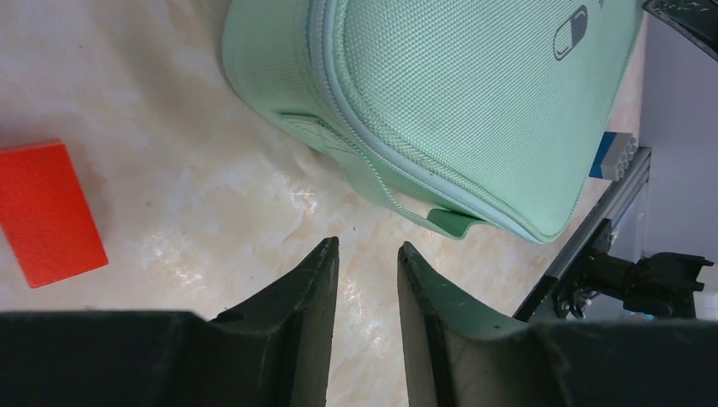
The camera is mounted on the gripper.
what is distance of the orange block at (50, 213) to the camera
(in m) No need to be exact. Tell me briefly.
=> Somewhere near 0.13 m.
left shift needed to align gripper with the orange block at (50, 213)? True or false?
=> true
